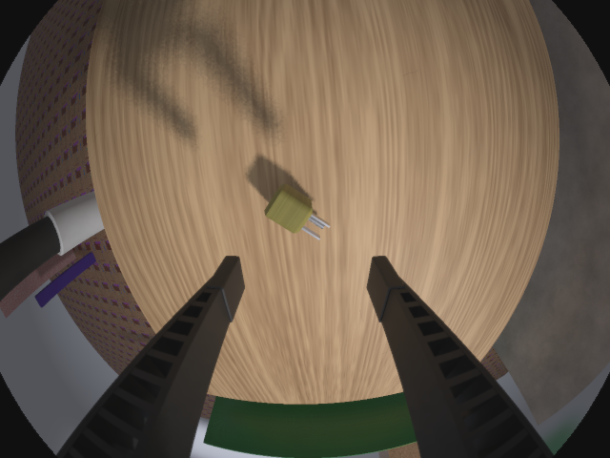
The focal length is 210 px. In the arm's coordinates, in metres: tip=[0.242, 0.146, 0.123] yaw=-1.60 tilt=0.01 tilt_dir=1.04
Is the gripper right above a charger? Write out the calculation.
Charger: at (293, 211)
Going straight down, the gripper lands at: (307, 219)
Error right in the image ≈ -0.010 m
Error up in the image ≈ 0.013 m
Image right, in the arm's axes = (cos(yaw), sin(yaw)) = (cos(-1.60), sin(-1.60)) = (-0.029, -1.000)
Image up, in the arm's axes = (-sin(yaw), cos(yaw)) = (1.000, -0.029)
Move = error right × image right + error up × image up = -0.010 × (-0.029, -1.000) + 0.013 × (1.000, -0.029) = (0.013, 0.010) m
Goal = tip + move = (0.242, 0.146) + (0.013, 0.010) = (0.255, 0.156) m
Length of the move = √(0.013² + 0.010²) = 0.016 m
Lined up (within 0.02 m)? 0.016 < 0.02, so yes
